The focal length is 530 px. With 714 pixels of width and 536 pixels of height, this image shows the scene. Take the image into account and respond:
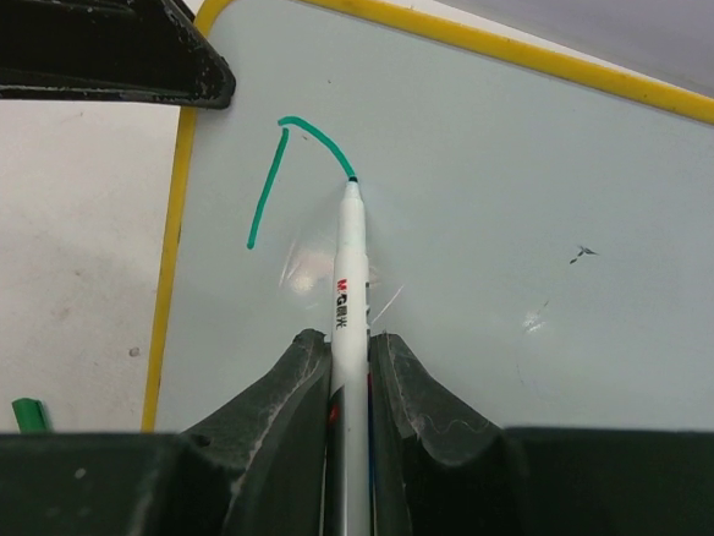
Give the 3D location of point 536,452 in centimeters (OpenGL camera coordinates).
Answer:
(1.1, -1.1, -3.2)

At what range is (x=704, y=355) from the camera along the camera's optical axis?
16.1 cm

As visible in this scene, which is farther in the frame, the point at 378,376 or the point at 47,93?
the point at 47,93

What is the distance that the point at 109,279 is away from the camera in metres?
0.374

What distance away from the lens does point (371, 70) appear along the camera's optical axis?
0.533 ft

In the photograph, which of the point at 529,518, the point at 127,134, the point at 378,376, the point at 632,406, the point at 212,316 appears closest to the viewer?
the point at 529,518

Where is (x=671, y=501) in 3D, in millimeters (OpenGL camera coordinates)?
(18, -13, -30)

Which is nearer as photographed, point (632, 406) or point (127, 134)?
point (632, 406)

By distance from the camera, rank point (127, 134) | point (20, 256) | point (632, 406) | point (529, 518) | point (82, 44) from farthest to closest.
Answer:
point (127, 134) > point (20, 256) > point (632, 406) > point (82, 44) > point (529, 518)

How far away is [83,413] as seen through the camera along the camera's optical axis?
326mm

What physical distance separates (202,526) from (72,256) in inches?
15.60

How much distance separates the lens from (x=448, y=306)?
179 millimetres

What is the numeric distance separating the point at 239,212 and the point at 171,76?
0.050 metres

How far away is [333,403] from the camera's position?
0.121 m

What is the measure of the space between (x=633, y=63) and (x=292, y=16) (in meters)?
0.516

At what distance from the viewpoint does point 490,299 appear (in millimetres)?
174

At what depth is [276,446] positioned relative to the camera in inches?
2.69

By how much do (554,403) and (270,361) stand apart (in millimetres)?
104

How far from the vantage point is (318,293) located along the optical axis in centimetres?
19.1

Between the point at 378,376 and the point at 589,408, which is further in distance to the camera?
the point at 589,408

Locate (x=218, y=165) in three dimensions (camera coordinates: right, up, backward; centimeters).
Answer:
(-4.9, 3.6, -18.7)

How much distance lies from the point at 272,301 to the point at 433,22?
108 millimetres

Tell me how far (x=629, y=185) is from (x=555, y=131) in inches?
1.03
